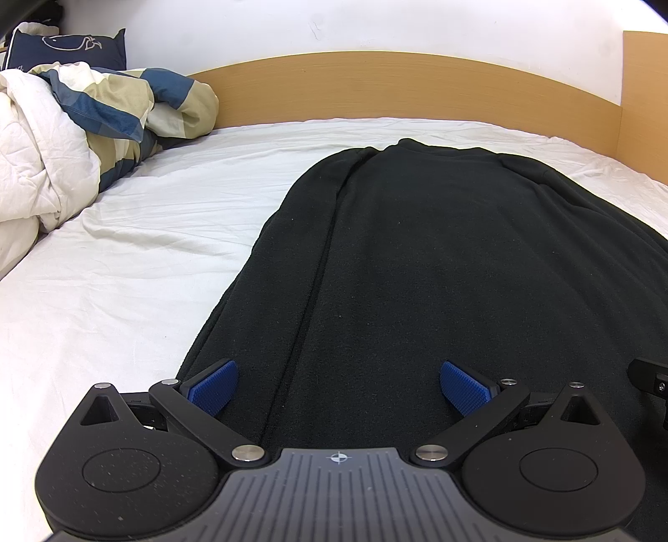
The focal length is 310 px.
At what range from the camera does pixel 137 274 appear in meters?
0.241

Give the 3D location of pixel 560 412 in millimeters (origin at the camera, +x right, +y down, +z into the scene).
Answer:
(64, 37, 68)

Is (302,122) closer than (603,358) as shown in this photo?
No

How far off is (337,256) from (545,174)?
0.368 metres

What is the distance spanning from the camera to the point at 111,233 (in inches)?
12.05

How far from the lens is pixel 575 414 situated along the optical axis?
0.074m

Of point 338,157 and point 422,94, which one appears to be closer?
point 338,157

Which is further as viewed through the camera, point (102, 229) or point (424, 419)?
point (102, 229)

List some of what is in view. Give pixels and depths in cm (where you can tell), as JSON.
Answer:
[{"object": "white bed sheet", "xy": [125, 271], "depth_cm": 24.8}, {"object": "navy pillow", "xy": [67, 46]}, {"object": "black fleece garment", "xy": [438, 258], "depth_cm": 22.9}, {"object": "wooden headboard", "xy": [396, 87], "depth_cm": 77.6}]

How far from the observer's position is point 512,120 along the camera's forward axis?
2.554 feet

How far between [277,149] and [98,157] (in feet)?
1.217

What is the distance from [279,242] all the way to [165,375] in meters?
0.133

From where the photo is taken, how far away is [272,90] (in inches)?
31.47

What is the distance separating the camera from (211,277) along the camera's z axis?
0.232 metres

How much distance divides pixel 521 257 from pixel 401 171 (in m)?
0.235

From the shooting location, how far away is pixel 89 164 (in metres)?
0.409

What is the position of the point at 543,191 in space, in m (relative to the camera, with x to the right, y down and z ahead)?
(0.273, -0.126, 0.340)

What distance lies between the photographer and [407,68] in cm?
73.8
